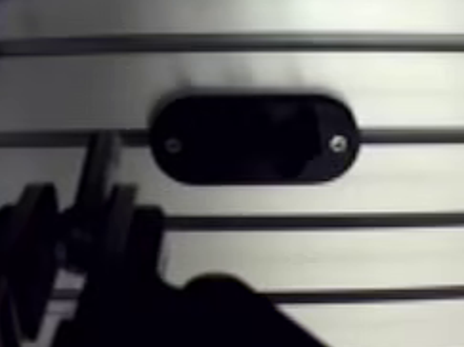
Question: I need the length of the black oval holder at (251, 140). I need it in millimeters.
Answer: Approx. 104 millimeters

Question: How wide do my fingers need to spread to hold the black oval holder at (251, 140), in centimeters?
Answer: Approx. 4.5 centimeters

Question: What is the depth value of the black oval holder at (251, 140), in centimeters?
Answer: Approx. 35.1 centimeters

